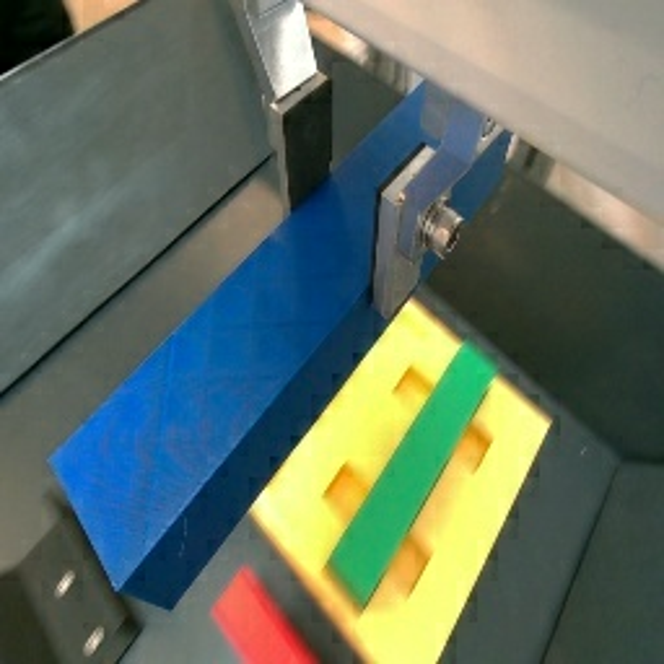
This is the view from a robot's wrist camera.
### Tell me how far into the scene pixel (468, 543) sits, measured from the camera. Measure in centimeters. A rough figure will do.
Roughly 34 centimetres

### I want the one farther from the camera, pixel (255, 483) or pixel (517, 294).
Pixel (517, 294)

### Depth estimate for pixel (60, 190), please. Measure in centimeters. A rough figure will do.
Roughly 48 centimetres

### Please tell me the depth of pixel (473, 346) as seen from the camera. Measure in centimeters. A rough figure will do.
Roughly 48 centimetres

### Please report the distance between the lens and pixel (369, 597). Measure in centimeters. A rough figure will do.
Roughly 31 centimetres

### Tell me the distance between the camera and pixel (470, 322). Measure in centimeters. A rough figure will do.
Roughly 48 centimetres

### Calculate the distance from pixel (60, 190) to pixel (470, 322). Measure in centimeters. A rough figure will do.
Roughly 50 centimetres

